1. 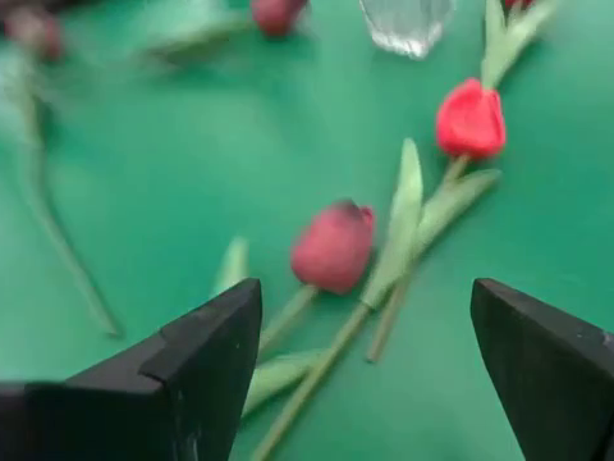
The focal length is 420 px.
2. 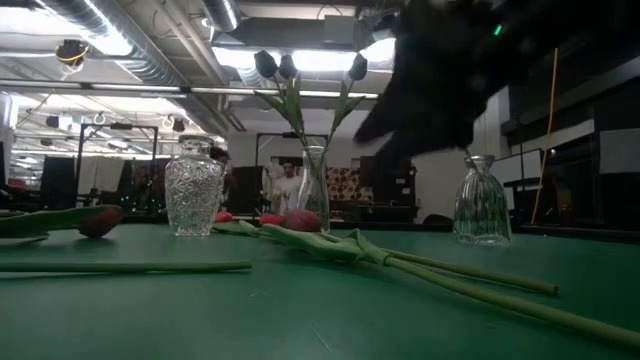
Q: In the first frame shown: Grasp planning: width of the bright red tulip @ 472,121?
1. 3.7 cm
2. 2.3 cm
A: 1
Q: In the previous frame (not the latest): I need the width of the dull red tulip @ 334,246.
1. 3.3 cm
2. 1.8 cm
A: 1
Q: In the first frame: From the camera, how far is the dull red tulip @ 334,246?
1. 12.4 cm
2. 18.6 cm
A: 2
